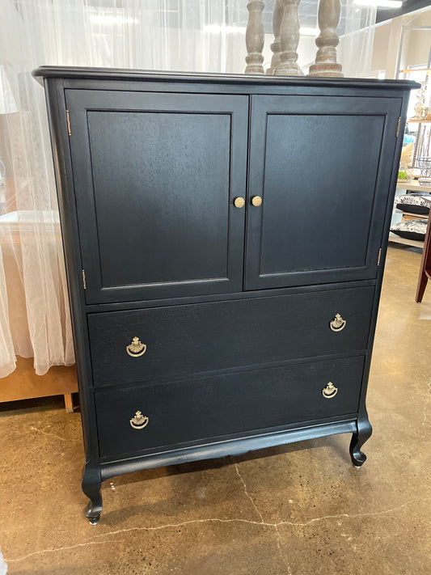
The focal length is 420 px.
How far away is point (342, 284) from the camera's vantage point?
1372 millimetres

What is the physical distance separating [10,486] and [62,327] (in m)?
0.61

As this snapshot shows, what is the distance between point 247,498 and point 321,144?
1.19m

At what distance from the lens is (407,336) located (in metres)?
2.66

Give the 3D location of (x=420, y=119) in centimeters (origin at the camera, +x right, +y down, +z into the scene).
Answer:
(215, -177, 446)

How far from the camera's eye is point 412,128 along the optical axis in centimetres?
676

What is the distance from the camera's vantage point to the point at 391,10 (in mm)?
4973

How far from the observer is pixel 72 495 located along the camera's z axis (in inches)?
58.1

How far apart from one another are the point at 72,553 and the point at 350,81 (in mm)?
1575

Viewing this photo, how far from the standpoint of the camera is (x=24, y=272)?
1641mm

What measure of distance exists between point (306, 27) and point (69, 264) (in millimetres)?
1466

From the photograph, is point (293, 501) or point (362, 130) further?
point (293, 501)

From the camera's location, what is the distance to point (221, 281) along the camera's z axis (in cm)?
125

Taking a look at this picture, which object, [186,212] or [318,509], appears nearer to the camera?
[186,212]

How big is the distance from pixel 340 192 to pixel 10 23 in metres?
1.26

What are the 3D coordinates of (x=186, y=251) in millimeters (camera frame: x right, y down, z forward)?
(-82, -100, 1191)

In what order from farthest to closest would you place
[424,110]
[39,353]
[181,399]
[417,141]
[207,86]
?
[417,141], [424,110], [39,353], [181,399], [207,86]

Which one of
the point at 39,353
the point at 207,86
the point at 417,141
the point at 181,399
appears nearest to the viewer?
the point at 207,86

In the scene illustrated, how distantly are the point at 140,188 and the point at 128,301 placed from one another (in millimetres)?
311

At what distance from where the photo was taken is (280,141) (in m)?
1.17

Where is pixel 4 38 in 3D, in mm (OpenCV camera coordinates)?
(-726, -857, 1461)

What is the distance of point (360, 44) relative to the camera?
178 cm
